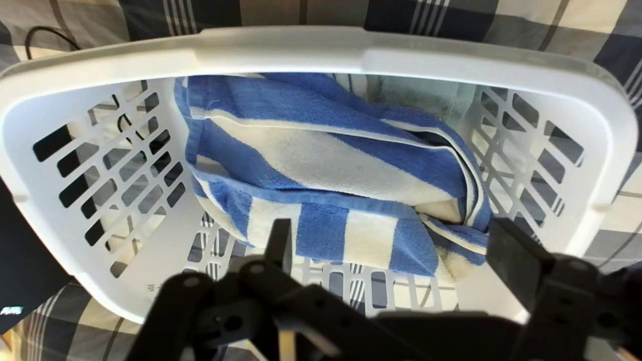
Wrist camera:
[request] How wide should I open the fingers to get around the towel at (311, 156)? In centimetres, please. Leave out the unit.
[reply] 23.2
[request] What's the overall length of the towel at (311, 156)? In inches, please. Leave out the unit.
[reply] 15.5
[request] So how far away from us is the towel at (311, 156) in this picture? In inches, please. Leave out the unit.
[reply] 17.2
